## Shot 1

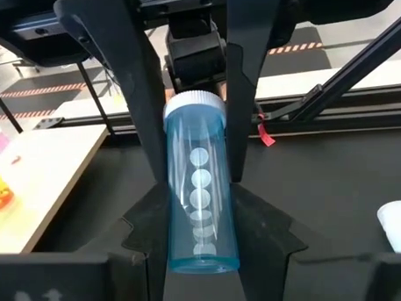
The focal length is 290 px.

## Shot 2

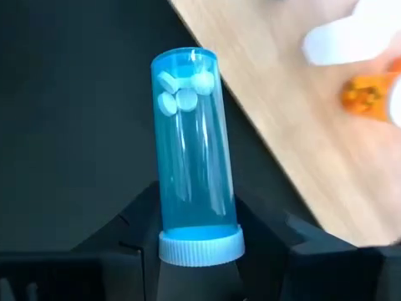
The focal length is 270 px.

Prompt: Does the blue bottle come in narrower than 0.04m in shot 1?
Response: yes

